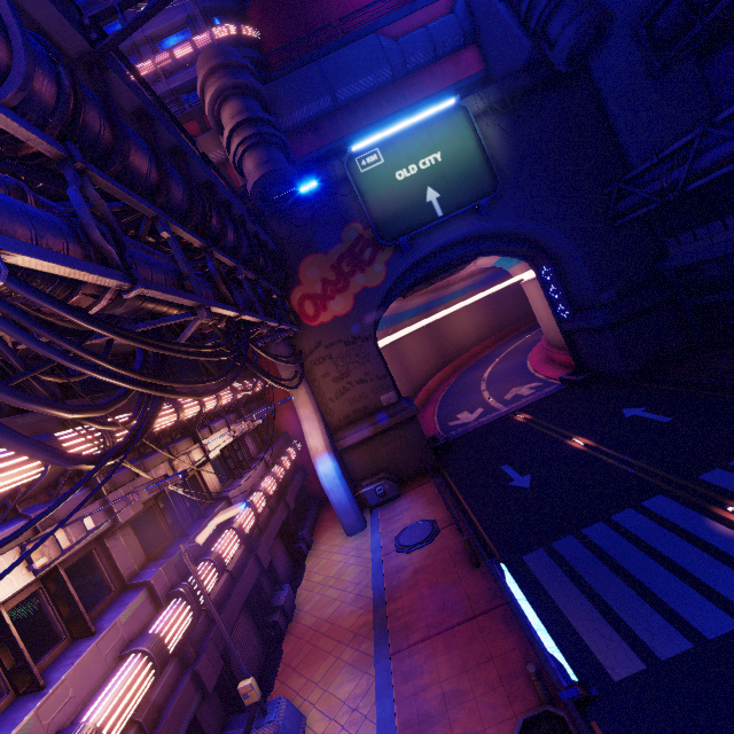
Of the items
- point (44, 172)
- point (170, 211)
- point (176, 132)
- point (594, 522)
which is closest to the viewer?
point (44, 172)

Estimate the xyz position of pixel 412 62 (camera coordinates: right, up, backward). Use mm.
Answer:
(2797, 18798, -22656)

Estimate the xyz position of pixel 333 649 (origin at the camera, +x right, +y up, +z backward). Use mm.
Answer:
(-1079, -9015, -11703)

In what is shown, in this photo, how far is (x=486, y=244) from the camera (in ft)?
79.2

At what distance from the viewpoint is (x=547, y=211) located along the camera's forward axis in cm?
2153

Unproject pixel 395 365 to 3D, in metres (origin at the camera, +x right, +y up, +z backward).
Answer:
(2.94, 0.18, -38.38)

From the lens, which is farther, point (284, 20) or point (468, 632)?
point (284, 20)

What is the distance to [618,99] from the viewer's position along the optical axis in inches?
798

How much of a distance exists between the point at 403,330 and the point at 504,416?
72.8 feet

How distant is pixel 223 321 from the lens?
35.8ft

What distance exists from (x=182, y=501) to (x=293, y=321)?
11251 millimetres

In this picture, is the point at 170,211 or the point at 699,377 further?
the point at 699,377

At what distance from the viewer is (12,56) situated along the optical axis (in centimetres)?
483

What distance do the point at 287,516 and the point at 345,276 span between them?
13.6 metres

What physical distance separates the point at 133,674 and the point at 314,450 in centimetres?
1214

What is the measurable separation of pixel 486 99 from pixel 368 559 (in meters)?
24.9

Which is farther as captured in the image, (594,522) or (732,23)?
(732,23)

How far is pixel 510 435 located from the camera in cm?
2205

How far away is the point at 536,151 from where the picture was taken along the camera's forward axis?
21.3m

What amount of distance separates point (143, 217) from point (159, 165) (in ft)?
4.11

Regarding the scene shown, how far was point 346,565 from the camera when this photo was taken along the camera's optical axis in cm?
1602

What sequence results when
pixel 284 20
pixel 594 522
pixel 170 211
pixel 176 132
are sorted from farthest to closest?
1. pixel 284 20
2. pixel 594 522
3. pixel 176 132
4. pixel 170 211

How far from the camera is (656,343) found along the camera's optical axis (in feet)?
70.6
